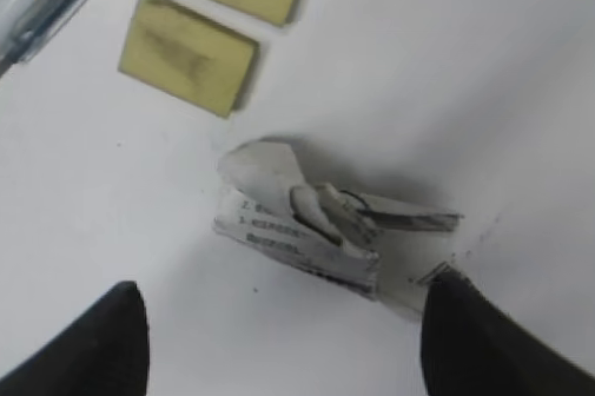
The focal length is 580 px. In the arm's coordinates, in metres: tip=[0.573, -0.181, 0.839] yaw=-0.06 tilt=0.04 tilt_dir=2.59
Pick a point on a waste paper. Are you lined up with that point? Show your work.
Waste paper: pixel (319, 219)
Going straight down, the gripper lands at: (290, 235)
Offset right in the picture ≈ 0.006 m
Offset up in the picture ≈ 0.011 m
Picture right, in the arm's axes = (cos(yaw), sin(yaw)) = (cos(-0.06), sin(-0.06)) = (0.998, -0.060)
Picture up, in the arm's axes = (-sin(yaw), cos(yaw)) = (0.060, 0.998)
Move = offset right * picture right + offset up * picture up = 0.006 * (0.998, -0.060) + 0.011 * (0.060, 0.998) = (0.007, 0.011) m
Goal = tip + move = (0.573, -0.181) + (0.007, 0.011) = (0.580, -0.170) m
Length of the move = sqrt(0.007^2 + 0.011^2) = 0.013 m
Lined up (within 0.02 m)? 0.013 < 0.02, so yes
